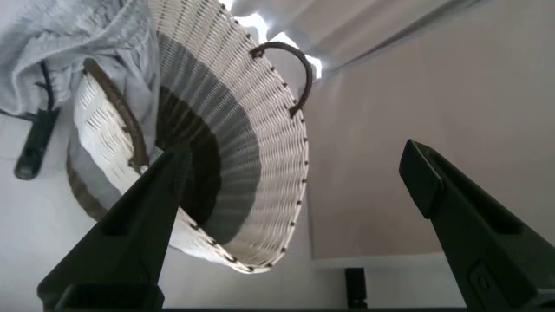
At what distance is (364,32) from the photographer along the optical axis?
1.269m

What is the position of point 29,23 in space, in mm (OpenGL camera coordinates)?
(-255, 137, -290)

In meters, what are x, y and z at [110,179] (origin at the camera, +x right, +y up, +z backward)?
(-0.257, -0.037, -0.439)

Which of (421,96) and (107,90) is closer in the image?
(107,90)

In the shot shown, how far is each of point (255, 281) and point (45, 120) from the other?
28.53 inches

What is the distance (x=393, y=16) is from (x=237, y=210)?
3.493ft

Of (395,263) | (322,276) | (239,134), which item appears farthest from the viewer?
(322,276)

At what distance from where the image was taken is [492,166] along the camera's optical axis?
2.540 ft

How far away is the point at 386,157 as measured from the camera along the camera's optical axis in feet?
3.277

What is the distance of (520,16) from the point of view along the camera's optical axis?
814 millimetres

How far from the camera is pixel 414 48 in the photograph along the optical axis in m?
1.021

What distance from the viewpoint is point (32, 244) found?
1.922 ft

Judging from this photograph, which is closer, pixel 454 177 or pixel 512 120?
pixel 454 177

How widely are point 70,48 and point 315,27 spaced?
1144 mm

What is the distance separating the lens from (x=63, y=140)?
669mm

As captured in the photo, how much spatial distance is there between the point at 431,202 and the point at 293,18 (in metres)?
1.186

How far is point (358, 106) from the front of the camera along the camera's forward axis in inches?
44.32

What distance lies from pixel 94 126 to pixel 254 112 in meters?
0.326

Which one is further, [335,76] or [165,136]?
[335,76]

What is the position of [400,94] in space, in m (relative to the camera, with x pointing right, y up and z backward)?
(0.454, 0.225, -1.018)

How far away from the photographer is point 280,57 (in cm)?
132.8

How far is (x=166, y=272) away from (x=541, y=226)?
94.6cm

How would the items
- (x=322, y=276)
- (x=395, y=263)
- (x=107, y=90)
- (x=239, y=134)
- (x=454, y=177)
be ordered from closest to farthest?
(x=454, y=177)
(x=107, y=90)
(x=239, y=134)
(x=395, y=263)
(x=322, y=276)
